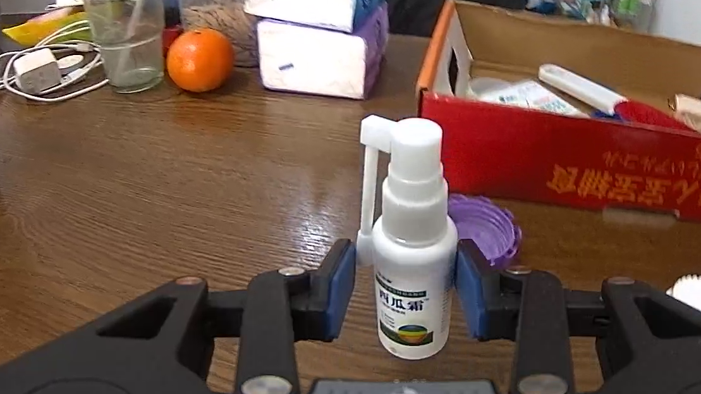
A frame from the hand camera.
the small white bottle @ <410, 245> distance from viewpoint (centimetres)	12.8
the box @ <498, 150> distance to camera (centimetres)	27.9
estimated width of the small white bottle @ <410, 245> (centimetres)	3.0
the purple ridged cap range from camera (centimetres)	25.1
